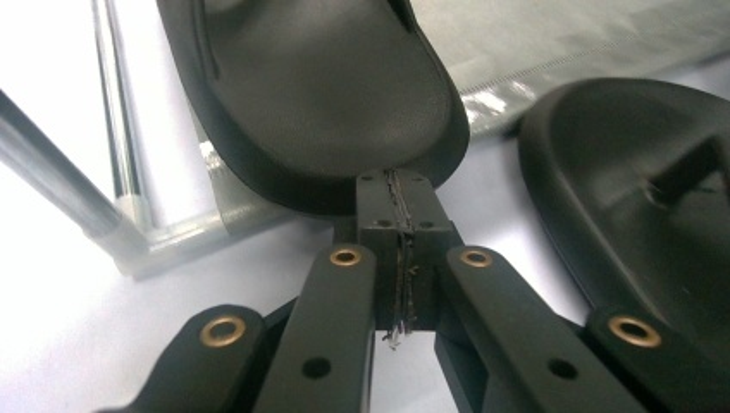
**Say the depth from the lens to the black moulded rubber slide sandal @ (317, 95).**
Approx. 13 centimetres

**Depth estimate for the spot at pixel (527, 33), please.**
Approx. 20 centimetres

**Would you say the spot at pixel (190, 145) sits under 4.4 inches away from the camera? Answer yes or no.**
No

